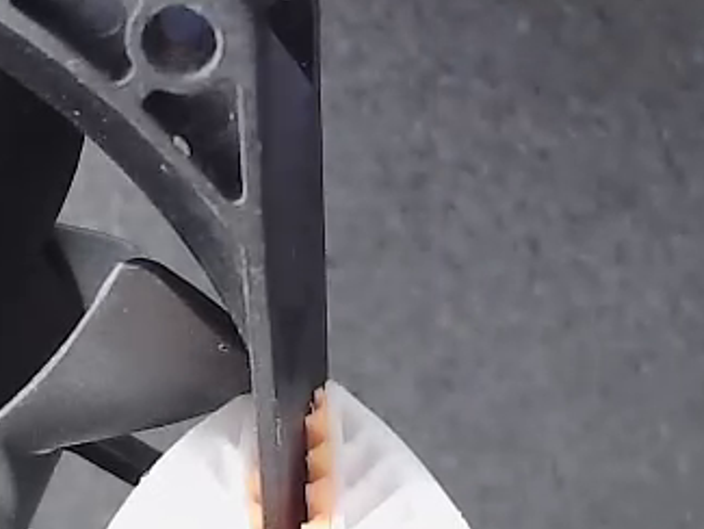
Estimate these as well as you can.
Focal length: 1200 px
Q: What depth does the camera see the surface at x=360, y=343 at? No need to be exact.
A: Close to 315 mm.
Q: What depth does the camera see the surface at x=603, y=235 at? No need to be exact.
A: Close to 287 mm.
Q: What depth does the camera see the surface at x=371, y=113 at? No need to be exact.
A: Close to 302 mm.
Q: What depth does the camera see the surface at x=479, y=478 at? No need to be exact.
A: Close to 310 mm.
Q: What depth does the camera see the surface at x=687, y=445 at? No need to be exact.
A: Close to 287 mm.
